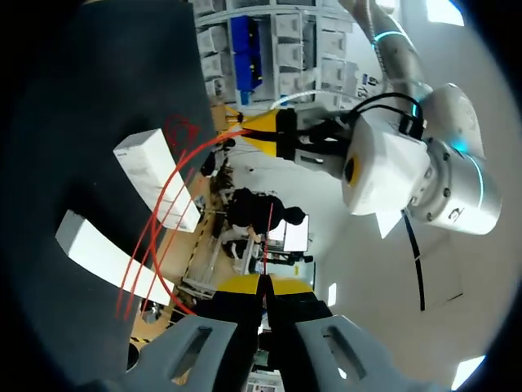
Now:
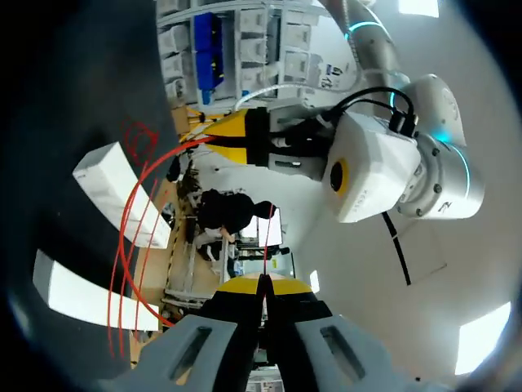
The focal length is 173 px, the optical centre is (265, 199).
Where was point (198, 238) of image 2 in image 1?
[225, 233]
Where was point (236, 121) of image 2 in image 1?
[268, 118]
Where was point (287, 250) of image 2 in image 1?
[310, 258]
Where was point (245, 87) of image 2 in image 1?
[283, 92]
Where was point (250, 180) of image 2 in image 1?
[283, 184]
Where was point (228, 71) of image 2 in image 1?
[267, 74]
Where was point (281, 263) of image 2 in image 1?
[303, 271]
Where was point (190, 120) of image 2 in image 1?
[228, 119]
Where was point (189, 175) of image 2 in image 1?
[223, 172]
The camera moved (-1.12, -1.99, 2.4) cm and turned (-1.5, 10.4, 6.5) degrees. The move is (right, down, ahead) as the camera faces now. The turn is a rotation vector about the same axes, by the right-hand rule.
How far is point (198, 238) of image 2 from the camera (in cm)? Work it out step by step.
Match in image 1: (225, 233)
Lens distortion: small
Without the rotation = (225, 233) rotated by (1.5, -10.4, -6.5) degrees = (195, 237)
Parallax in x = 195 - 198 = -3 px, too small to triangulate
Depth by eye: about 226.6 cm
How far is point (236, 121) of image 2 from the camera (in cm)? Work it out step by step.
Match in image 1: (268, 118)
Lens distortion: too large to triangulate
Depth by eye: about 14.0 cm
